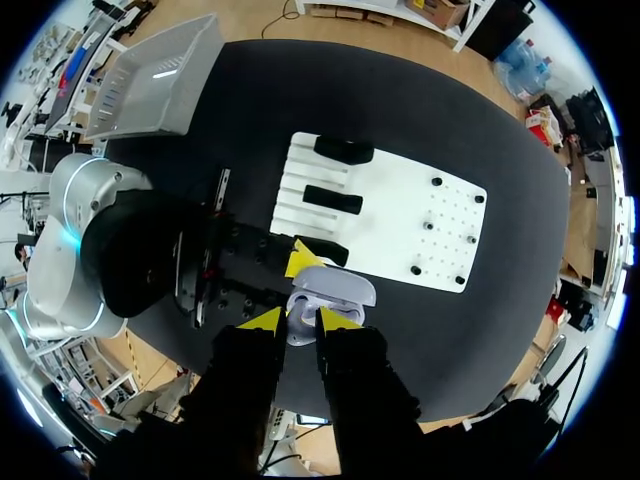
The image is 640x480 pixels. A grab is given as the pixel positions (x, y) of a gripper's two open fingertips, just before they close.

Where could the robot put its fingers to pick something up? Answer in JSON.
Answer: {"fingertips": [[338, 172], [346, 137]]}

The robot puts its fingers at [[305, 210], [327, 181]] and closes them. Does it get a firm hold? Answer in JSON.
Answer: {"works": true}

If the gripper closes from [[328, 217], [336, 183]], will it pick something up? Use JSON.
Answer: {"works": true}

